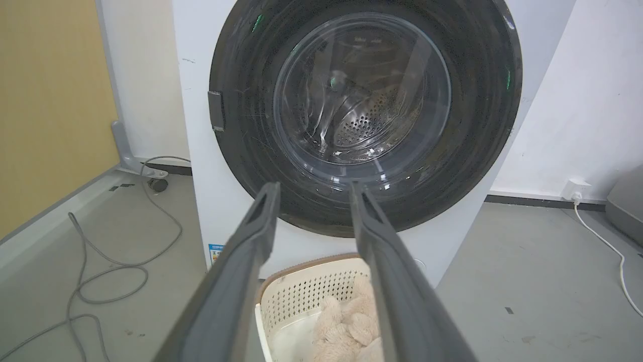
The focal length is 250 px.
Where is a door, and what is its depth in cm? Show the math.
Position in the image: (482, 101)
Edges: (211, 118), (514, 118)
Span in the image = 514 − 211 = 303 px
True span ≈ 49.6 cm
Distance from the camera = focal length × true span ÷ span in the image = 250 × 49.6 ÷ 303 = 40.9 cm
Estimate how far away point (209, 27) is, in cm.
36.9
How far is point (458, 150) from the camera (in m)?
0.44
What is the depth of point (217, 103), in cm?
39.1
